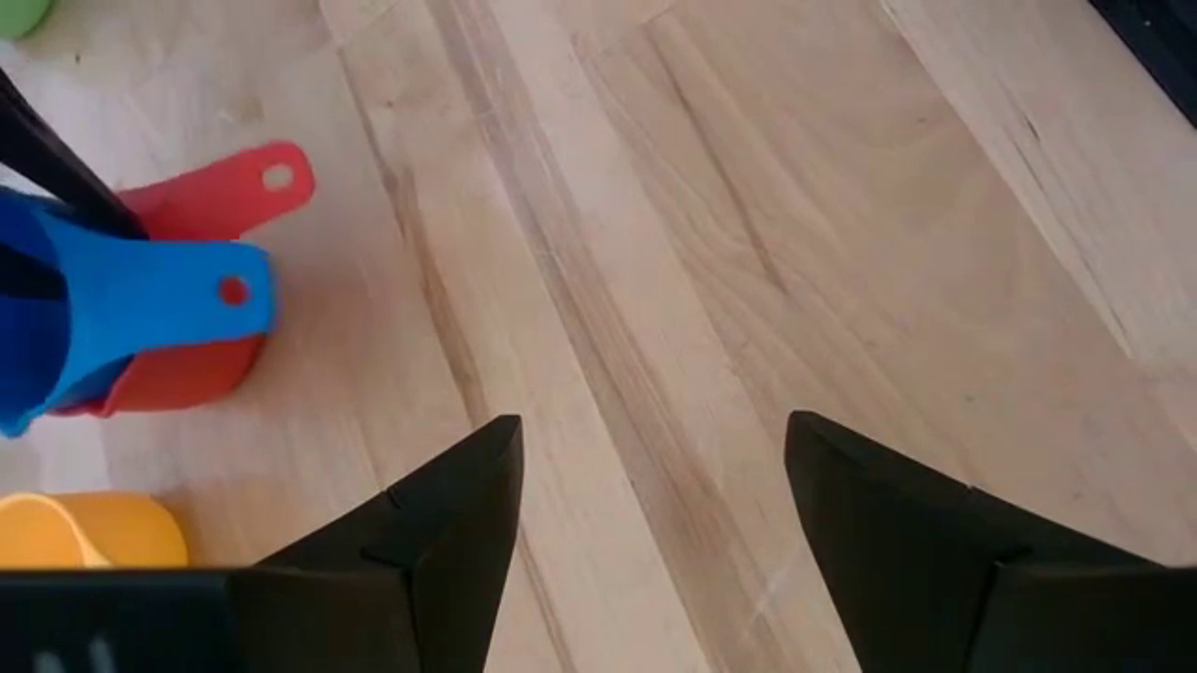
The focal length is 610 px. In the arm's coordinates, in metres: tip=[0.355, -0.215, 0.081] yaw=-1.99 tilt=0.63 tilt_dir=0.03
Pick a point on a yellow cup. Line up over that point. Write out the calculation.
Yellow cup: at (81, 531)
Where the gripper would land: (720, 456)
Error right in the image: about -0.225 m
Error up in the image: about -0.026 m
Image right, in the arm's axes = (cos(yaw), sin(yaw)) = (cos(-1.99), sin(-1.99)) = (-0.407, -0.913)
Image up, in the arm's axes = (-sin(yaw), cos(yaw)) = (0.913, -0.407)
Move = error right * image right + error up * image up = -0.225 * (-0.407, -0.913) + (-0.026) * (0.913, -0.407) = (0.068, 0.216) m
Target = tip + move = (0.355, -0.215) + (0.068, 0.216) = (0.423, 0.001) m
Distance to move = sqrt(0.068^2 + 0.216^2) = 0.226 m
Lined up before the move (within 0.02 m)? 0.226 >= 0.02, so no
